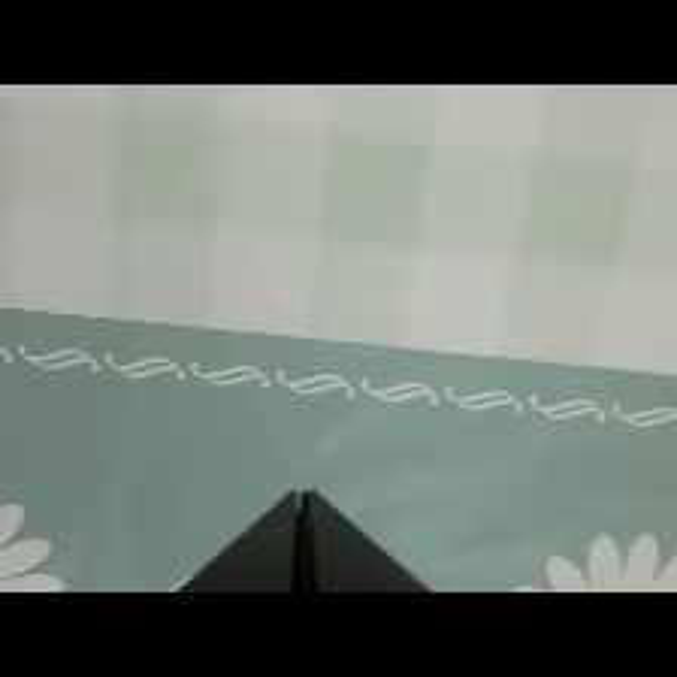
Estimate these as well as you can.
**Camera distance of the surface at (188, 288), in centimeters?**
Approximately 29.3 cm.

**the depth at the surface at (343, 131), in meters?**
Looks like 0.279 m.

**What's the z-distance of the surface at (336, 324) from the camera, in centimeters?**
Estimated at 29.6 cm.

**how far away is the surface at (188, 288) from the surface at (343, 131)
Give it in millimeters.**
About 90 mm.

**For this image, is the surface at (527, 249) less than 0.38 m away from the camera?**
Yes

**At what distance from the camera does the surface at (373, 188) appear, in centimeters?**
Around 28.4 cm.

